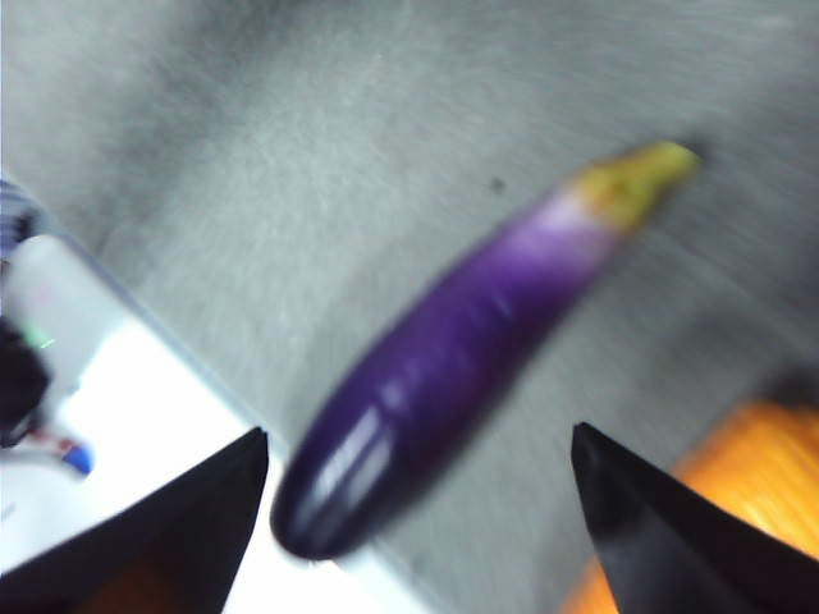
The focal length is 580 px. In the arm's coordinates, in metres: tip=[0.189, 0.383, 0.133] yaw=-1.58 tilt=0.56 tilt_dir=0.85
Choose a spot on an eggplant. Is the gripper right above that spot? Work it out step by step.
Eggplant: pixel (461, 352)
Spot straight below the gripper: (539, 382)
Error right in the image ≈ -0.022 m
Error up in the image ≈ 0.012 m
Image right, in the arm's axes = (cos(yaw), sin(yaw)) = (cos(-1.58), sin(-1.58)) = (-0.009, -1.000)
Image up, in the arm's axes = (-sin(yaw), cos(yaw)) = (1.000, -0.009)
Move = error right × image right + error up × image up = -0.022 × (-0.009, -1.000) + 0.012 × (1.000, -0.009) = (0.012, 0.022) m
New position = tip + move = (0.189, 0.383) + (0.012, 0.022) = (0.201, 0.405) m
Length of the move = √(0.012² + 0.022²) = 0.025 m
Lined up (within 0.02 m)? 0.025 ≥ 0.02, so no
